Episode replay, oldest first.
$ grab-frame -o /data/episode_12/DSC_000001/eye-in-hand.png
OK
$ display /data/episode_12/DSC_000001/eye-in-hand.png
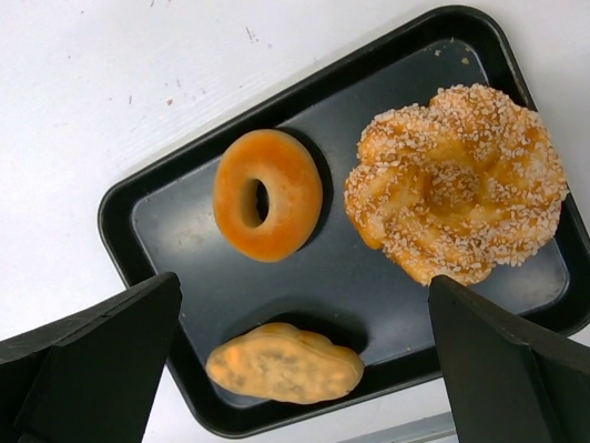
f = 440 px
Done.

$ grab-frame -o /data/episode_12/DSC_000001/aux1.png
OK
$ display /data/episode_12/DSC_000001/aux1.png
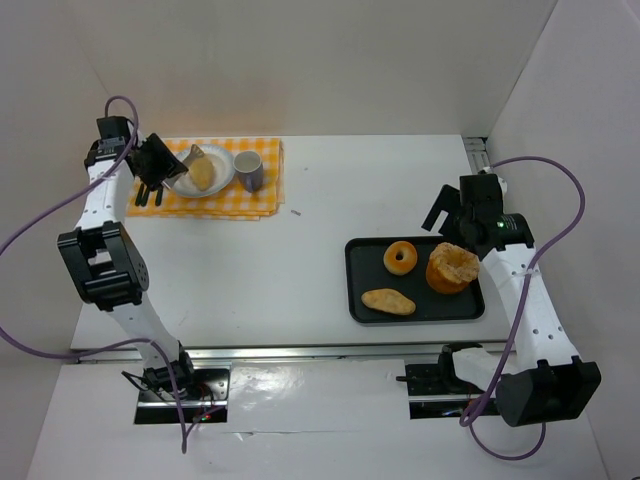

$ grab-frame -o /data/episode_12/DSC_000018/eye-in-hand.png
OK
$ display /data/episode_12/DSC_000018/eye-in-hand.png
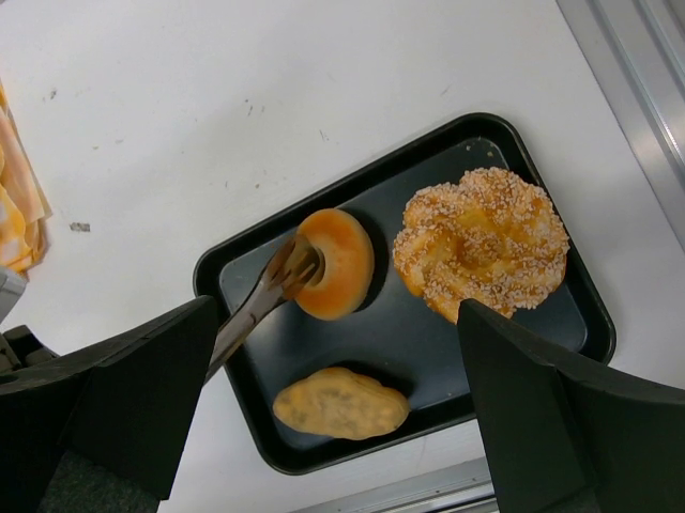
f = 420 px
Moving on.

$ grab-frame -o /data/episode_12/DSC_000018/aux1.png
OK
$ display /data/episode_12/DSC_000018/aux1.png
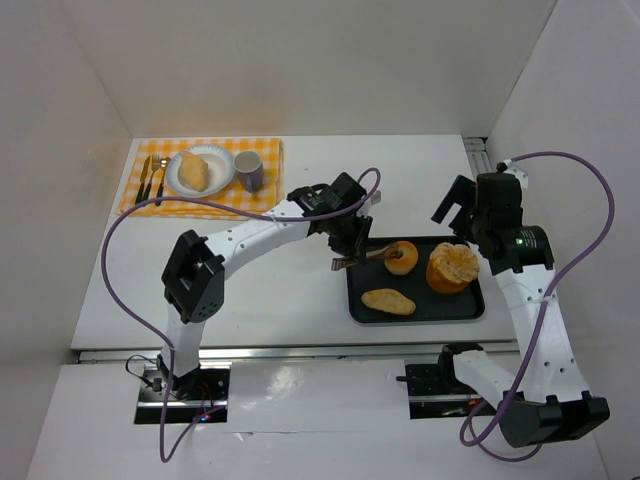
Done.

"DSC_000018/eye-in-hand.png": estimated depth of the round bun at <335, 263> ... 14.5in.
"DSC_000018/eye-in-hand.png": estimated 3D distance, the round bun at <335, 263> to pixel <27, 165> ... 16.9in.
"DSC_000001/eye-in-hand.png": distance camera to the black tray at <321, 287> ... 13.8in.
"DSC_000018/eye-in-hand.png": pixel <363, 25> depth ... 15.6in.
